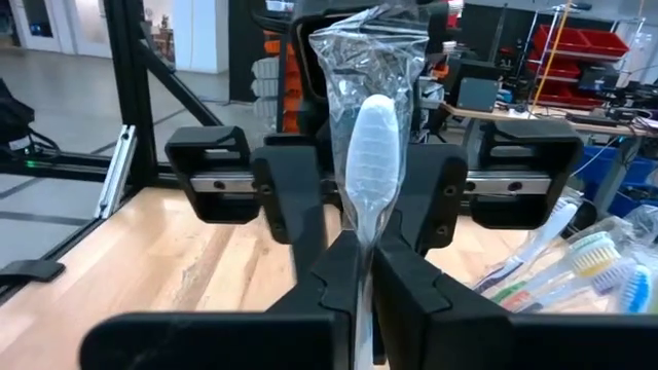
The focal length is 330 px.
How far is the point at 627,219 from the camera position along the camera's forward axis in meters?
0.21

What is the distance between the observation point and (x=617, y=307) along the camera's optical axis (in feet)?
0.65

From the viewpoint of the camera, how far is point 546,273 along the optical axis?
24.4cm

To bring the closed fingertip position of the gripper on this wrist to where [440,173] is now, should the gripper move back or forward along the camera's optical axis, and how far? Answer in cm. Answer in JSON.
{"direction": "forward", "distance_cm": 2.6}

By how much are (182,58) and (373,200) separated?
5.49 meters

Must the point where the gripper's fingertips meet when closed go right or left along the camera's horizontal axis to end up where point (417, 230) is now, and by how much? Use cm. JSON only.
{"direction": "right", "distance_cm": 2.3}

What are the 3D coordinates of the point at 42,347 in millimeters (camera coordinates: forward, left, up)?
(287, 250, -140)

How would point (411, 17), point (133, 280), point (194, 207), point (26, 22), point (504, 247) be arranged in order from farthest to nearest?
point (26, 22) → point (504, 247) → point (133, 280) → point (194, 207) → point (411, 17)

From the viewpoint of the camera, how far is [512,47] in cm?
390.0

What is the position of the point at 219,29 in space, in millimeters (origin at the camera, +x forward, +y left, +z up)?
(4560, 1528, 2179)

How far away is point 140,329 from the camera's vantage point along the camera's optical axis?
0.04 metres

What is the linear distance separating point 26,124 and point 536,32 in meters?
4.64

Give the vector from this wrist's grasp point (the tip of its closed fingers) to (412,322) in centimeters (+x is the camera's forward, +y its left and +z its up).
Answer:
(-4.5, -0.5, -0.8)

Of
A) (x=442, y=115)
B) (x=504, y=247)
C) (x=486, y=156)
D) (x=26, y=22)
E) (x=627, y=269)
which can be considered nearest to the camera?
(x=486, y=156)

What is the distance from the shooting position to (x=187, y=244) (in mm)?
441

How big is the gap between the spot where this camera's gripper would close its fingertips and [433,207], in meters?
0.05

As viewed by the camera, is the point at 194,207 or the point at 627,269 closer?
the point at 194,207

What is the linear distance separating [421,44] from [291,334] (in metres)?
0.12

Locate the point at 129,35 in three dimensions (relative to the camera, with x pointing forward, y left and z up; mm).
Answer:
(476, 291, 220)

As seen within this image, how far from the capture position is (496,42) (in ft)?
12.76

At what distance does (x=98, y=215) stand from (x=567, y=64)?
4.69m

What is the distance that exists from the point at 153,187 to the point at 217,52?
4704 mm

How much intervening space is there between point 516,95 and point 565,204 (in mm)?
2514

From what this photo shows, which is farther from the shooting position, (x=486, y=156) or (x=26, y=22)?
(x=26, y=22)

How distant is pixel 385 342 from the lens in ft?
0.28

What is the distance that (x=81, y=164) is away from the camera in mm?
587

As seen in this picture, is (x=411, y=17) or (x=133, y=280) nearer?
(x=411, y=17)
